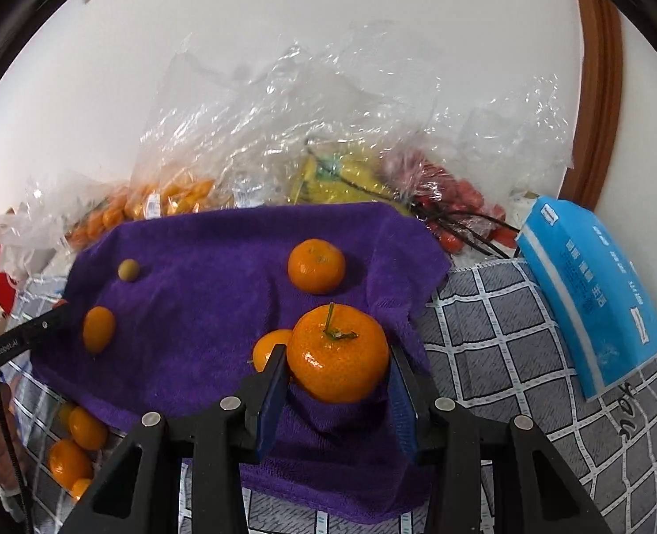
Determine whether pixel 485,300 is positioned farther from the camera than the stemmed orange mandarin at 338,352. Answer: Yep.
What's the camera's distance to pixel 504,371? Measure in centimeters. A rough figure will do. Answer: ~14 centimeters.
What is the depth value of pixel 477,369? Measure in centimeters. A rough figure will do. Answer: ~15 centimeters.
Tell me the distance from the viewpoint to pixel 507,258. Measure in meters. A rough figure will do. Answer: ~0.21 meters.
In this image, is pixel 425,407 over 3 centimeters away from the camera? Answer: Yep.
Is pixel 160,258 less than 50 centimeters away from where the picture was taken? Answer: Yep.
